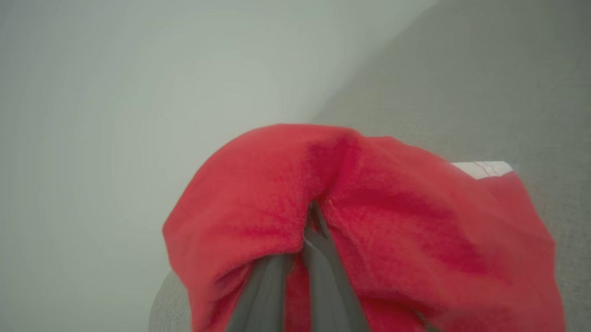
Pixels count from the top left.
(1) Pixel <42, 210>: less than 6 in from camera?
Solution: No.
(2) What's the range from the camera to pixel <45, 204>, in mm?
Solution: 305 mm.
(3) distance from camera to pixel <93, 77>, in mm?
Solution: 303 mm.
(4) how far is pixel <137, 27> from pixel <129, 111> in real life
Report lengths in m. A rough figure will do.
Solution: 0.12 m.
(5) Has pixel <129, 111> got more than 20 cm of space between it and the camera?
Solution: Yes.
